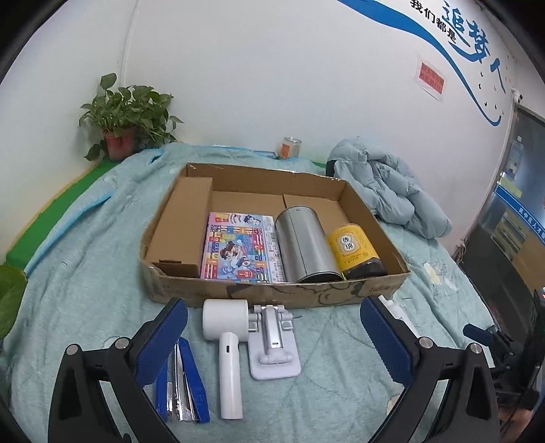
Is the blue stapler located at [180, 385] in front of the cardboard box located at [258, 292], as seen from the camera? Yes
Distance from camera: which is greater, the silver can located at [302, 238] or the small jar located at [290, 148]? The small jar
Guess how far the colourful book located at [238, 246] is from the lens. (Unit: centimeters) 36 cm
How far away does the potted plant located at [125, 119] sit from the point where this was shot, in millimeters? 537 mm
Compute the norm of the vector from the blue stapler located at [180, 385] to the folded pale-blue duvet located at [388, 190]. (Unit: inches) 27 in
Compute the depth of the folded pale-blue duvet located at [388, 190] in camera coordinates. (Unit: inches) 23 in
